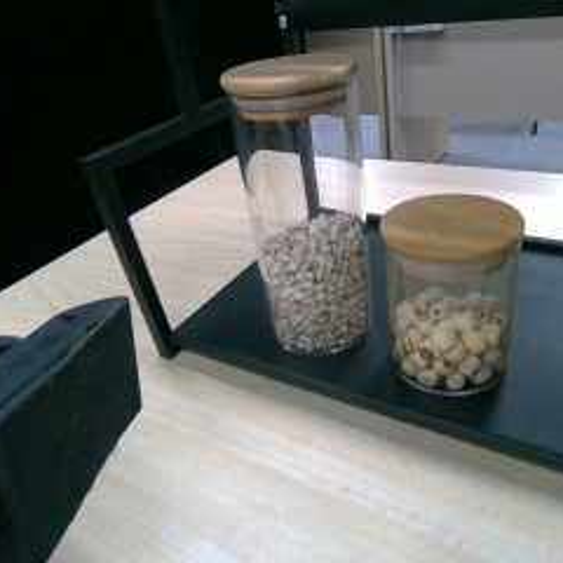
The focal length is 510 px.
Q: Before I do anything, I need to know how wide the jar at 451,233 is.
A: Approximately 0.061 m.
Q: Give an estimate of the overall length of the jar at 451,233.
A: About 0.104 m, I think.
